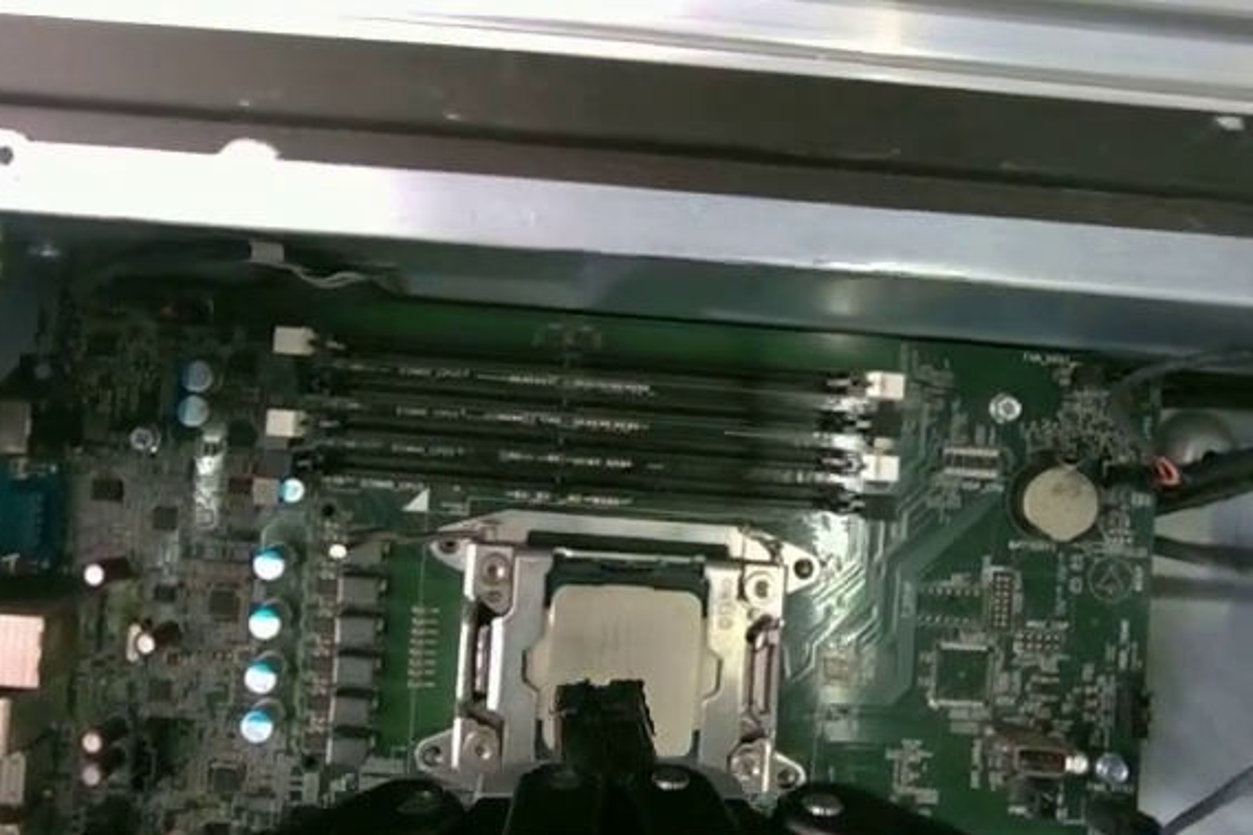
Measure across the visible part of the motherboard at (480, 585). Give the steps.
Physical span ≈ 28.3 cm
Edge pixels: (74, 593), (1148, 572)
Apparent span = sqrt((1148 - 74)^2 + (593 - 572)^2) = 1074 px
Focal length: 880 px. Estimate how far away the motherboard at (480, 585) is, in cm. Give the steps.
Distance from the camera = focal length * physical span / apparent span = 880 * 28.3 / 1074 = 23.2 cm
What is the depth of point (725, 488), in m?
0.230
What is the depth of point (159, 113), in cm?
8.2
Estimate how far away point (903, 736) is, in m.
0.232
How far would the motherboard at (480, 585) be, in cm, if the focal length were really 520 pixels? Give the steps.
Distance from the camera = focal length * physical span / apparent span = 520 * 28.3 / 1074 = 13.7 cm
